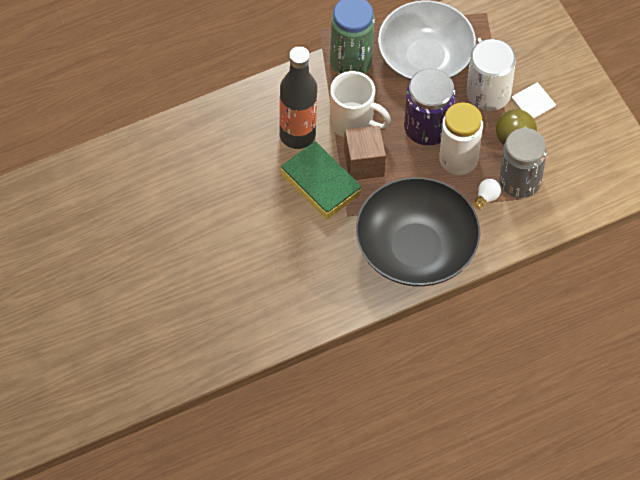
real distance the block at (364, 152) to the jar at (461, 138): 0.16 meters
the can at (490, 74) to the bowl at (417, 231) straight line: 0.28 meters
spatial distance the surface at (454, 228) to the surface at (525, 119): 0.22 meters
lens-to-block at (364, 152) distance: 4.83 meters
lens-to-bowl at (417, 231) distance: 4.82 meters
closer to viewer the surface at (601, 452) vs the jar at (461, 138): The jar at (461, 138)
